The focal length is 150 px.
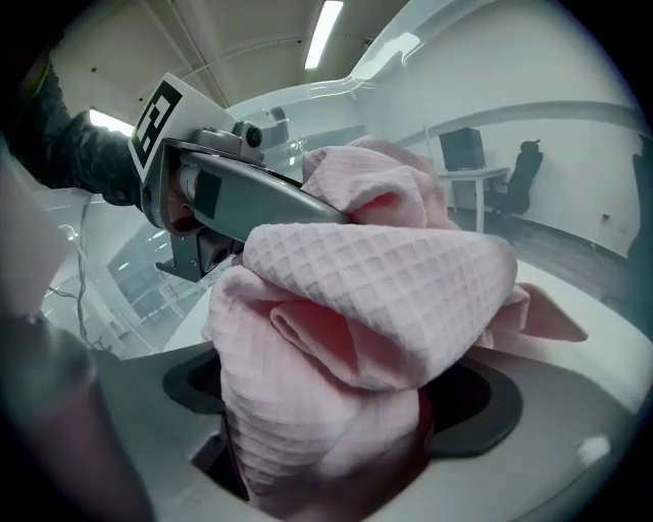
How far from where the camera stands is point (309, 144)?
9.275 feet

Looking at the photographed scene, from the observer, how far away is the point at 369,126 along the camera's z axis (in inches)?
107.33

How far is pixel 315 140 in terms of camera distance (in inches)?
111.35

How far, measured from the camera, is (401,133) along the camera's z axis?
222.2 cm

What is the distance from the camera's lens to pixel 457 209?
2.104 m

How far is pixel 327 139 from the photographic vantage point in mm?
2866

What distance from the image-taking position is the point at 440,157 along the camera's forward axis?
1.925 m

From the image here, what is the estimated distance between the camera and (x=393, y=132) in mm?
2363

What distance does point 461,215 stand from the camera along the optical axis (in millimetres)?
1991
